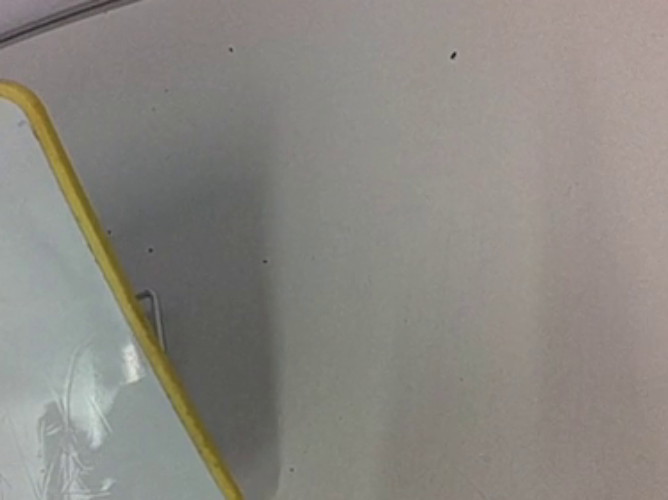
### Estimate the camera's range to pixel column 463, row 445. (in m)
0.262

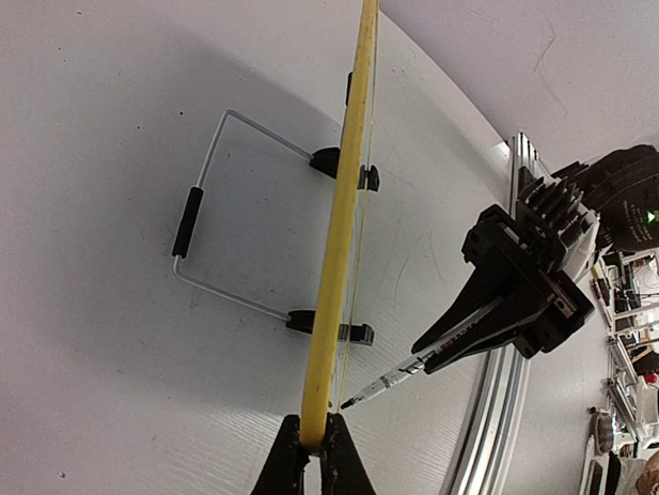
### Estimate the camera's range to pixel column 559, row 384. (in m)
0.496

